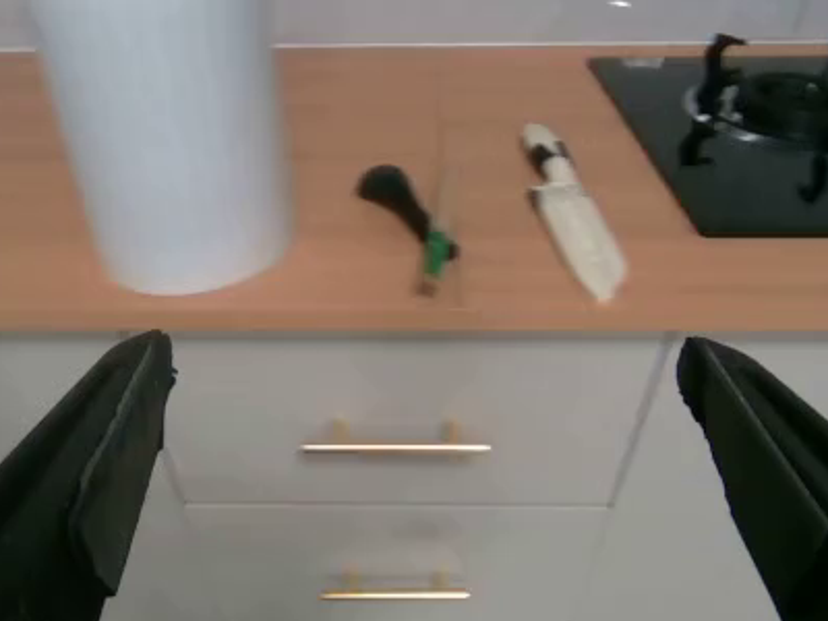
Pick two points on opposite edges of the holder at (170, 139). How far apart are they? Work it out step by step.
Physical span ≈ 13.2 cm
Endpoints: (69, 153), (282, 125)
Span in the image = √((282 − 69)² + (153 − 125)²) = 215 px
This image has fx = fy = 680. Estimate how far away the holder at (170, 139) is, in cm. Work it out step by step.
Distance = focal length × physical span ÷ span in the image = 680 × 13.2 ÷ 215 = 41.7 cm
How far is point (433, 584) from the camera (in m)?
0.701
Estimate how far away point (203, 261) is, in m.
0.443
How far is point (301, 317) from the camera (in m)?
0.450
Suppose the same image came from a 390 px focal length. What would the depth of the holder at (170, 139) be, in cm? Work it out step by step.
Distance = focal length × physical span ÷ span in the image = 390 × 13.2 ÷ 215 = 23.9 cm
